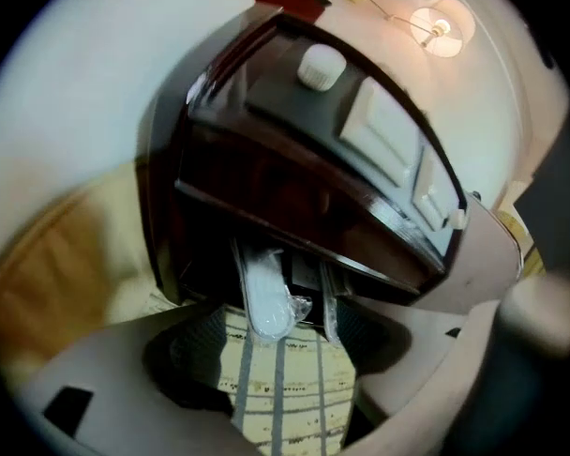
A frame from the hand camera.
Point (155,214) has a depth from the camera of 0.13 metres.
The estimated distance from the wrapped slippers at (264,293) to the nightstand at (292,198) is 0.19 metres.
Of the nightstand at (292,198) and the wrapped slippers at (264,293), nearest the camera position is the nightstand.
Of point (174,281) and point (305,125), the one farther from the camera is point (174,281).
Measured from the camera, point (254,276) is 0.25 metres away.
